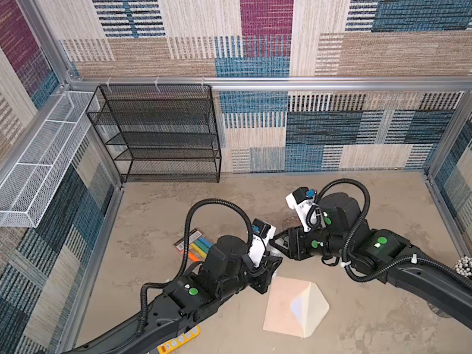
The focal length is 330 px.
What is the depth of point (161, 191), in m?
1.186
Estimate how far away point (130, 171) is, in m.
1.134
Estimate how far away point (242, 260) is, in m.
0.580
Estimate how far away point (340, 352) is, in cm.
83.4
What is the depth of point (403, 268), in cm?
51.6
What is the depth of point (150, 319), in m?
0.505
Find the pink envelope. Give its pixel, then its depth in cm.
(295, 308), 91.0 cm
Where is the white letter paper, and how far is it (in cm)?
(299, 305), 91.5 cm
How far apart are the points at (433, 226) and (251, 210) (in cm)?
60.4
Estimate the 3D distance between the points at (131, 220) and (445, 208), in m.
1.111
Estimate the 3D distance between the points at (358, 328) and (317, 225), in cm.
37.7
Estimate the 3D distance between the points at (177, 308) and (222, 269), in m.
0.096
